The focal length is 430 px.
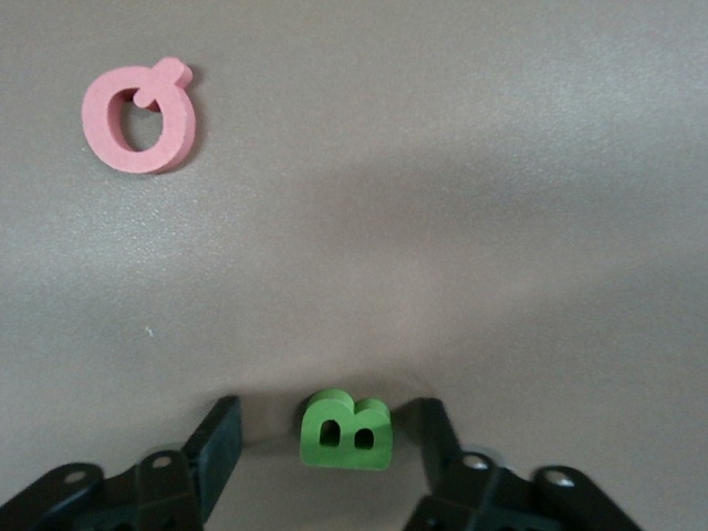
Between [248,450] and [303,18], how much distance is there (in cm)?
14.8

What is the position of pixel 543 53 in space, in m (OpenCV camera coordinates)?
(0.059, -0.069, 0.136)

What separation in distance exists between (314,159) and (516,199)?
2.67 inches

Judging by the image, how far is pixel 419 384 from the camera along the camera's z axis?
0.495 ft

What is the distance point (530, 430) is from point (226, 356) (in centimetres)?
11.2

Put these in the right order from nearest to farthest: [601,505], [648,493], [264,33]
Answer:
[601,505], [264,33], [648,493]

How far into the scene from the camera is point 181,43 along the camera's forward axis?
0.135 metres

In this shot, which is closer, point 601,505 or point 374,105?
point 601,505

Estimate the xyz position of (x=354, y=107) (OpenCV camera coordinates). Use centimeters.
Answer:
(-0.1, -5.2, 13.8)

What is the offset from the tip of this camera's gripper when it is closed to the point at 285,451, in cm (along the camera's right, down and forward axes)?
(-1.6, 0.4, -1.0)

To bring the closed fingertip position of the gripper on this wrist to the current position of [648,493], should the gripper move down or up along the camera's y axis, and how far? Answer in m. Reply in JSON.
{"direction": "down", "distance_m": 0.020}

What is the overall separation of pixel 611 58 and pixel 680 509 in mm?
162

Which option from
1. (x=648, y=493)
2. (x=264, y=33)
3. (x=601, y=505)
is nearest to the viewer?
(x=601, y=505)

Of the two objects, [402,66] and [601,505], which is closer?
[601,505]

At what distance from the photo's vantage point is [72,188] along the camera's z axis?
14.2 centimetres

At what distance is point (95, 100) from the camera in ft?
0.428

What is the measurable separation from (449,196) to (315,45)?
0.211ft

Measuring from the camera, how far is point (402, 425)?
0.153 metres

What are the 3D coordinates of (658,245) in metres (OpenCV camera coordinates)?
(0.102, -0.009, 0.144)

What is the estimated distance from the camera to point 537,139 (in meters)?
0.139

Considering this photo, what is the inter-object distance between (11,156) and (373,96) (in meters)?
0.121

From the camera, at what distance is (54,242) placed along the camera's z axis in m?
0.144

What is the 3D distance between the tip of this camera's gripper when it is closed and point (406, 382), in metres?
0.038

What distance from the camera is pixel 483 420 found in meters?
0.153

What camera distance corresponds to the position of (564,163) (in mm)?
140

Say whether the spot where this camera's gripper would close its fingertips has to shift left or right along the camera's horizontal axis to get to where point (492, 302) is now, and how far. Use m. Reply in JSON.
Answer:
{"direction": "right", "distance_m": 0.057}

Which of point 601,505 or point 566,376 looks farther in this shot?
point 566,376
